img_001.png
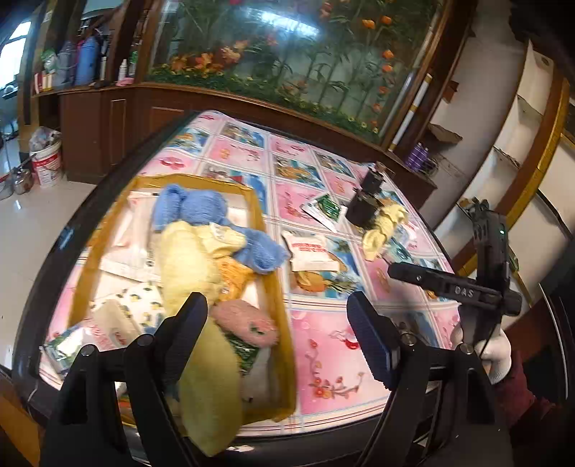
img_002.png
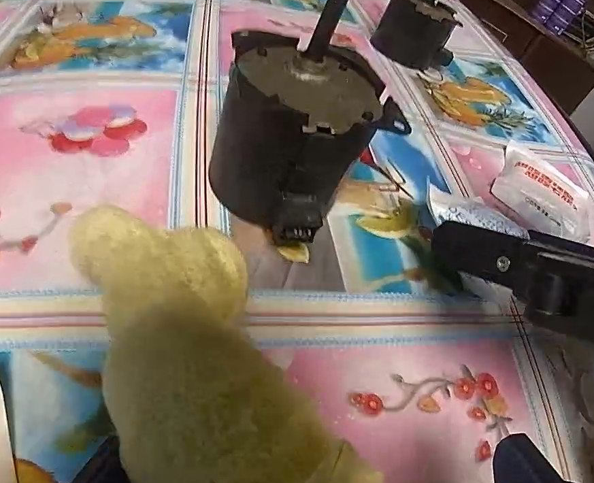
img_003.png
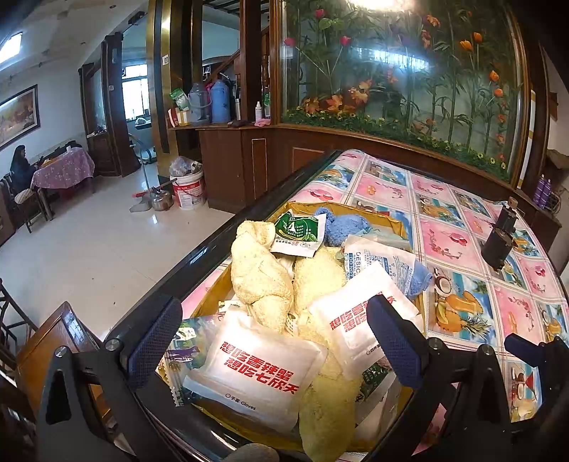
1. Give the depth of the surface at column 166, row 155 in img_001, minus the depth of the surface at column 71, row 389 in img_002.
26.7 cm
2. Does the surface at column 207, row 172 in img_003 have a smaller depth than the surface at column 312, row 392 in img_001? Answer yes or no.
no
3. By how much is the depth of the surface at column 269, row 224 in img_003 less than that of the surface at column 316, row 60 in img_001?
82.9 cm
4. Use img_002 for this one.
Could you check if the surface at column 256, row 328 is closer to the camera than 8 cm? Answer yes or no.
no
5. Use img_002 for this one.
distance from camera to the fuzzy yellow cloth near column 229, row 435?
around 8.2 cm
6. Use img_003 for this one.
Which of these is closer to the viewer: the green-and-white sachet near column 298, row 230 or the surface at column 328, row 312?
the surface at column 328, row 312
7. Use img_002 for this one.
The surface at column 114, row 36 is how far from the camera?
around 24.0 cm
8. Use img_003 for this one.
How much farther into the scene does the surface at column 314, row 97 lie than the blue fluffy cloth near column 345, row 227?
around 99.6 cm
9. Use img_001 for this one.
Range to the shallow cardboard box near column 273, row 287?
around 21.3 cm
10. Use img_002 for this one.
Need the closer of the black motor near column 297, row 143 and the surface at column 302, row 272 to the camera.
the black motor near column 297, row 143
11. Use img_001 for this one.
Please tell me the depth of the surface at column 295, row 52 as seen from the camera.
around 102.9 cm
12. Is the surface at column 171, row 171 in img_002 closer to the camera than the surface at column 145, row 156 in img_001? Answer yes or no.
yes
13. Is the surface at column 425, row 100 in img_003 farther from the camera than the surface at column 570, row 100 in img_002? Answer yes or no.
no
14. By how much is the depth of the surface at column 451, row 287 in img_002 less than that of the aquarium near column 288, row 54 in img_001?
85.2 cm
